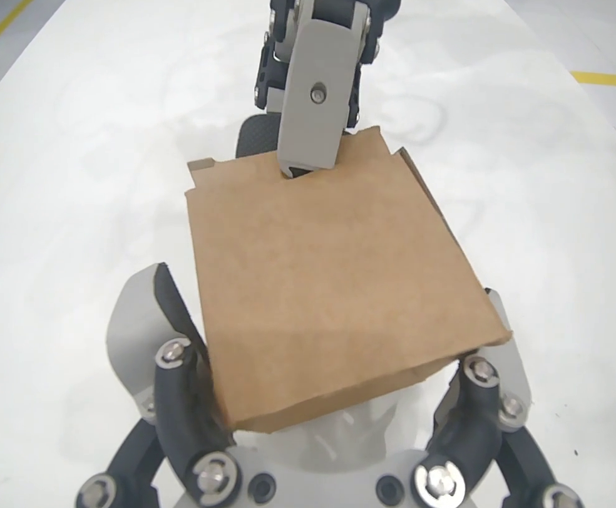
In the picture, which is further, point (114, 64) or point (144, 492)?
point (114, 64)

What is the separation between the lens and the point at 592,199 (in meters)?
0.21

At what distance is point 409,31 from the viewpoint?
1.126 ft

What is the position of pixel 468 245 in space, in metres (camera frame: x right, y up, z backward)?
(0.106, 0.006, -0.192)

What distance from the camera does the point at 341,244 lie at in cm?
9.1

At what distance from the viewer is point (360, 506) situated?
49 mm

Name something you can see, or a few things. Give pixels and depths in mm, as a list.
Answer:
- carton (325, 280): 84 mm

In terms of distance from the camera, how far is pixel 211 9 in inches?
14.14

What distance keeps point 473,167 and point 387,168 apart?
160 mm

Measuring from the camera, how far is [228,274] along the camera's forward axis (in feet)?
0.29

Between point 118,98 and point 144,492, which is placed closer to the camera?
point 144,492

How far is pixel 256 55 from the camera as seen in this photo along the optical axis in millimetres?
305

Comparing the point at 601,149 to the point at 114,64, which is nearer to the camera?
the point at 601,149

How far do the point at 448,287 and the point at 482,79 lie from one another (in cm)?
31.4

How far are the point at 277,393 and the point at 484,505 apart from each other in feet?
0.42

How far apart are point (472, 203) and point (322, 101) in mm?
155

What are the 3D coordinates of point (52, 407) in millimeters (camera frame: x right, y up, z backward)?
(-126, -75, -141)

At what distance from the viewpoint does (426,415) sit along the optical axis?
0.450ft
